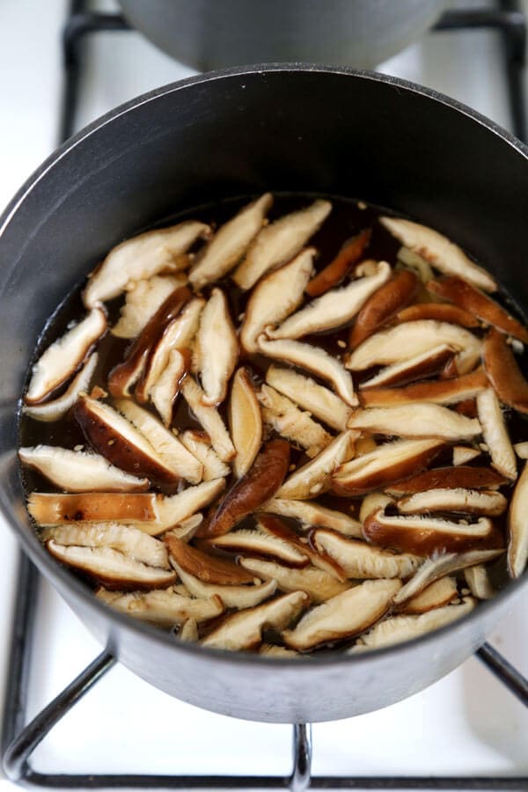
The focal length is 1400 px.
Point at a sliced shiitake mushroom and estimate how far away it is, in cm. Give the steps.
Position in the image: (429, 534)
Endpoints: (363, 529), (502, 539)
Size in the image = sqrt((502 - 363)^2 + (539 - 529)^2) = 139 px
True size ≈ 4.7 cm
Distance = focal length * true size / size in the image = 1400 * 4.7 / 139 = 47.3 cm
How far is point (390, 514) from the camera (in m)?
0.483
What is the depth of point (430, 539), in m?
0.470
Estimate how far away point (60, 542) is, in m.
0.479
